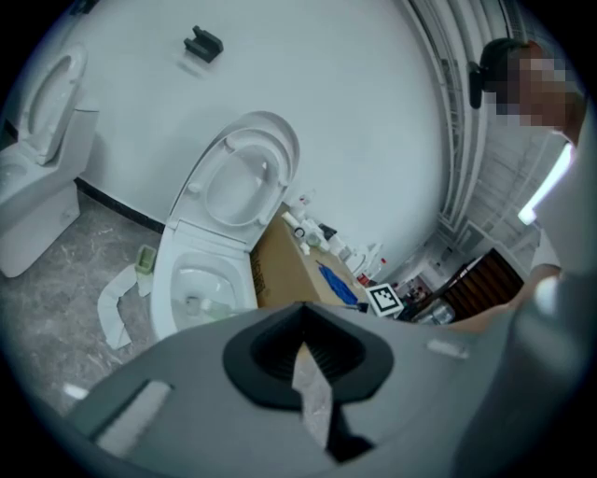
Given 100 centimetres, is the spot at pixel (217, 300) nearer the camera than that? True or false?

True.

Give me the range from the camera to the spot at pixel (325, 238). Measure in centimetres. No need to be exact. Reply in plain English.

The spot at pixel (325, 238) appears at a camera distance of 100 centimetres.

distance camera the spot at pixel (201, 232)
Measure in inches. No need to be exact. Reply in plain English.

Measured from the camera, the spot at pixel (201, 232) is 19 inches away.

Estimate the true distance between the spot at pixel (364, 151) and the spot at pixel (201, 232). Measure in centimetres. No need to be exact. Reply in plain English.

A string stretched from the spot at pixel (364, 151) to the spot at pixel (201, 232) would measure 116 centimetres.

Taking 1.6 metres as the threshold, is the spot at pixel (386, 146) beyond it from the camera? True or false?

False.

